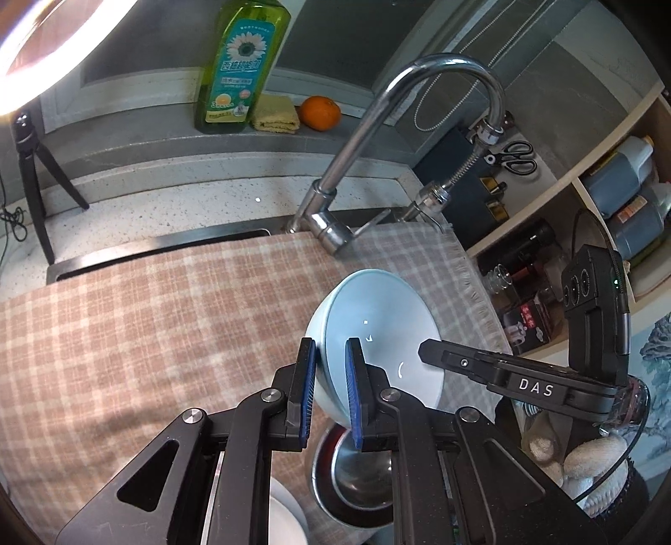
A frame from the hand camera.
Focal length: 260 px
depth of the orange
No need to be exact. Don't use digits. If it isn't there, say "None".
three hundred seventy-seven millimetres
I want the one farther from the camera, pixel column 199, row 167 or the pink-and-white checked cloth at column 147, row 336. If it isn't there, say "None".
pixel column 199, row 167
Check whether the camera can see a pale blue bowl.
yes
